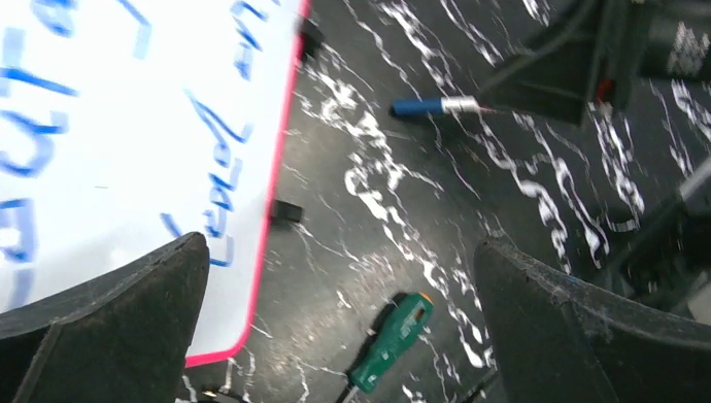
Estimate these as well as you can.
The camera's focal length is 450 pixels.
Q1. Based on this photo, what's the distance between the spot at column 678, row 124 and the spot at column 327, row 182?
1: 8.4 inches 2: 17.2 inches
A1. 2

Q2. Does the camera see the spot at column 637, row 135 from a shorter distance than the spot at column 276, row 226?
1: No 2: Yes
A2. 1

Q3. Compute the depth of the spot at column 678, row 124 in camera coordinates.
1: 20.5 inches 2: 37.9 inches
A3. 1

